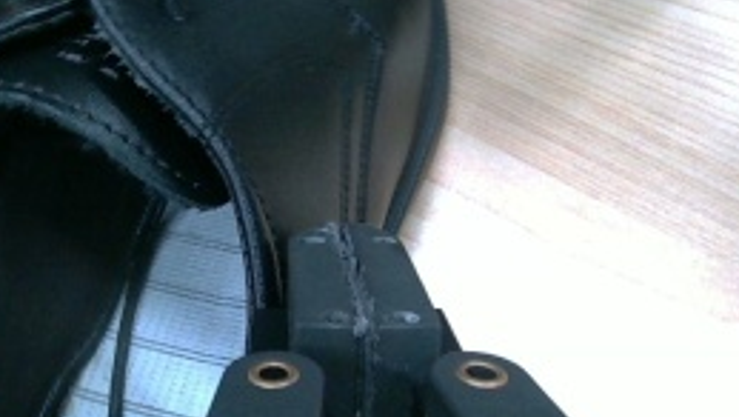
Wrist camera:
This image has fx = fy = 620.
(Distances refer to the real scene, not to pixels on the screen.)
Next, the distance between the spot at pixel (435, 132) and the spot at pixel (549, 287).

2.3 inches

Estimate the distance between the camera and the spot at pixel (609, 361).

6.5 inches

For this image, determine the depth of the spot at pixel (412, 341).

3.2 inches

Depth-wise, which is further back, the spot at pixel (671, 327) or the spot at pixel (646, 112)?

the spot at pixel (646, 112)

